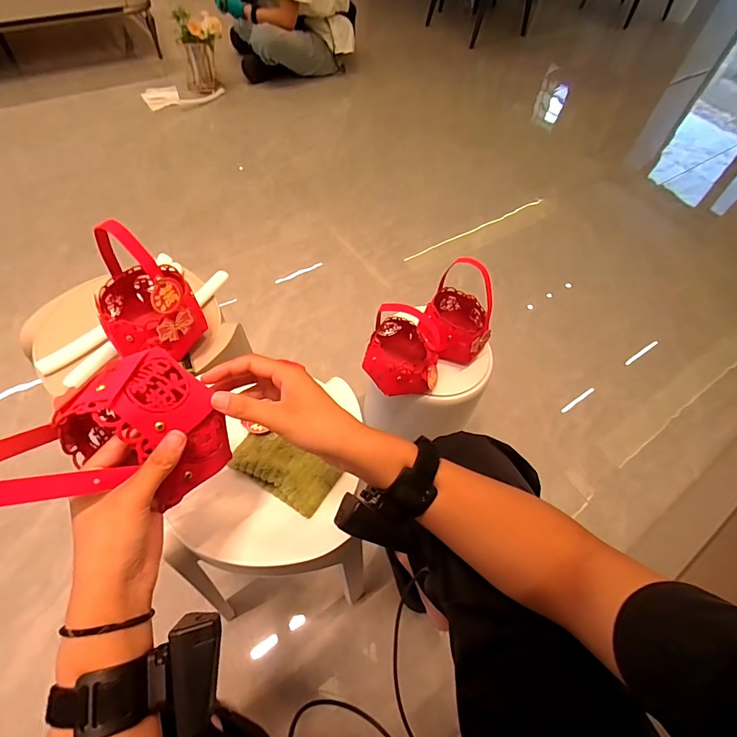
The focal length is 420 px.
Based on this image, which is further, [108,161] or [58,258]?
[108,161]

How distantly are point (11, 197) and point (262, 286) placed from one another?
96.0 cm

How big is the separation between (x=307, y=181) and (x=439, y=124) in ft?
2.218

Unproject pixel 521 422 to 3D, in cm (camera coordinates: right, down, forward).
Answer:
(39.4, 13.8, 108.3)

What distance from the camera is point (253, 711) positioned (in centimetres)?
72.6

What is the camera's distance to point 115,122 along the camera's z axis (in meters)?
1.650

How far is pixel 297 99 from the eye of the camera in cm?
200.0

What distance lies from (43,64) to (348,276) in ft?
6.591

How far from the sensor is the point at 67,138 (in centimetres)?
156.8

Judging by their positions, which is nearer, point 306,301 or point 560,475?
point 560,475

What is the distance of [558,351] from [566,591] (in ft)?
2.988

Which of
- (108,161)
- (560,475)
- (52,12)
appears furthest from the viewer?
(52,12)

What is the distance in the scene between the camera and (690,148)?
1.836 metres

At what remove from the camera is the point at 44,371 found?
0.554 metres

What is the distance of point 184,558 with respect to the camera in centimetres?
47.4

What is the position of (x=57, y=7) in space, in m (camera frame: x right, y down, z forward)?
(-1.254, -1.452, 1.698)

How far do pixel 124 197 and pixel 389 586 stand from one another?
1.443m

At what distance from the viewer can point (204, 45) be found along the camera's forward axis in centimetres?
172.6

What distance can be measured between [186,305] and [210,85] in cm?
178.6

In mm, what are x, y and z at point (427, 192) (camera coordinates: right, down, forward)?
(226, -673, 1614)

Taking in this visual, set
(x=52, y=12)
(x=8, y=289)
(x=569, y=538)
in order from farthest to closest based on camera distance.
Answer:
(x=52, y=12) → (x=8, y=289) → (x=569, y=538)

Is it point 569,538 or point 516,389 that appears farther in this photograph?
point 516,389

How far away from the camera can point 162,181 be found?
1479mm
